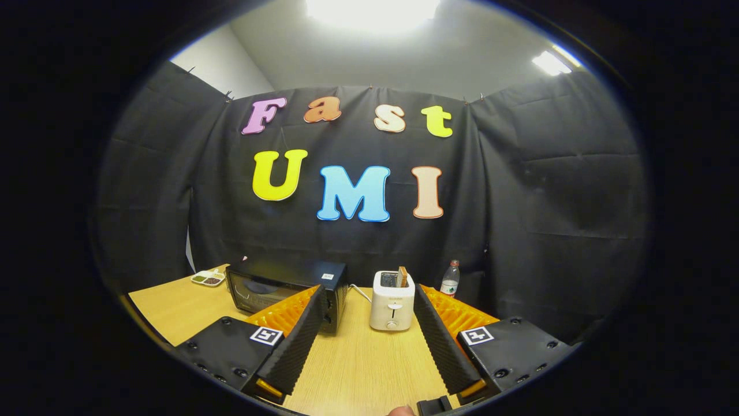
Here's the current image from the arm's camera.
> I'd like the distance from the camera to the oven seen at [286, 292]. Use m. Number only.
0.37
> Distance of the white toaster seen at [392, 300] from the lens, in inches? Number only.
17
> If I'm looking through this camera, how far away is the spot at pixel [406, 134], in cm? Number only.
95
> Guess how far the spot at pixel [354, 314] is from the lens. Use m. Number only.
0.50
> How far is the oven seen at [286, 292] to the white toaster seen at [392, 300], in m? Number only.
0.26
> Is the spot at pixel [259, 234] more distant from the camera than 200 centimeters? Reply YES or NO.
NO
